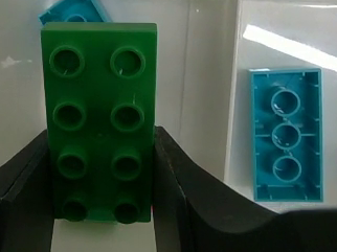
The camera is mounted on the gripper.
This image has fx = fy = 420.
- How far off is the green two-by-four lego at (100, 117) from the hand's fingertips, in cm? Leave out the unit.
= 3.2
- Gripper aimed at the cyan lego at (73, 4), within 1 cm?
= nope
- how far forward along the gripper's axis is the cyan lego at (73, 4) relative to the finger tips
Measure in cm. Leave out the unit.
= 9.4
